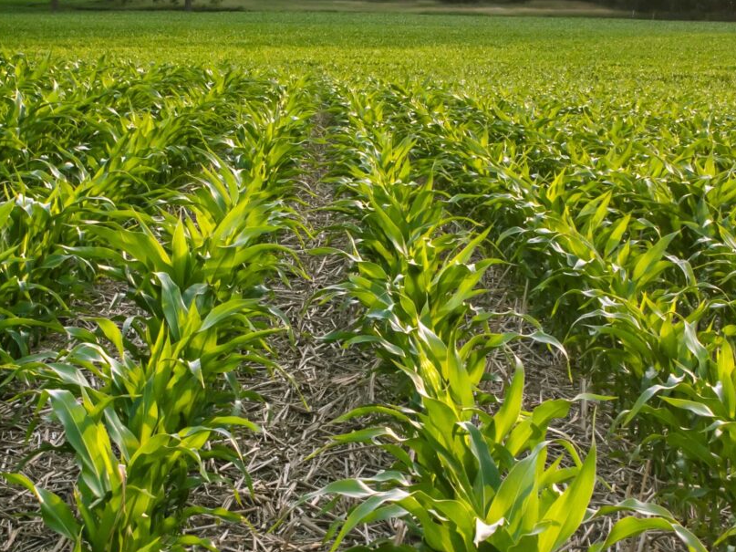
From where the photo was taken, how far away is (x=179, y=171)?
8492 millimetres

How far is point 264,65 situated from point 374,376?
1691 cm

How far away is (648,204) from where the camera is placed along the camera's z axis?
649 cm

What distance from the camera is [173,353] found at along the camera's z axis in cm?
318

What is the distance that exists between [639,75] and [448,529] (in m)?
23.3

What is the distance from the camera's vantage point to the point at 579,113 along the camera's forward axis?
12090 mm

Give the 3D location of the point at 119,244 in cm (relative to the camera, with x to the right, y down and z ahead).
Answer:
(-116, -14, 464)

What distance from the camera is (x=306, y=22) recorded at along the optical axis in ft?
166

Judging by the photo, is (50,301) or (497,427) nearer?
(497,427)

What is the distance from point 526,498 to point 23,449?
8.10 ft

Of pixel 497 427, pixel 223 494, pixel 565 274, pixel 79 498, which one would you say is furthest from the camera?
pixel 565 274

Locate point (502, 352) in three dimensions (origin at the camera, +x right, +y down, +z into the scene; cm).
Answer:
(74, 42, 537)

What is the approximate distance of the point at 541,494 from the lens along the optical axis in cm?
246

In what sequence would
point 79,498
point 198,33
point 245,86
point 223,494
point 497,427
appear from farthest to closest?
point 198,33 > point 245,86 > point 223,494 > point 497,427 > point 79,498

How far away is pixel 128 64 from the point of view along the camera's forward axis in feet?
51.3

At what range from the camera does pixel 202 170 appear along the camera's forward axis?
25.5 feet

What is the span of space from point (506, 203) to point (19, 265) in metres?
3.29

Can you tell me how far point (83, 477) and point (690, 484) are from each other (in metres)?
2.21

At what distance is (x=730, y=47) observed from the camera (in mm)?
37187

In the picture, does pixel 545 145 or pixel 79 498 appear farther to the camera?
pixel 545 145

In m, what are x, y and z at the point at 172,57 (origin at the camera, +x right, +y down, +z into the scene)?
(-4.40, -4.91, 22.48)

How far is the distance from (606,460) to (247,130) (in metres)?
5.44

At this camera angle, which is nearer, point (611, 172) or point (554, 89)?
point (611, 172)
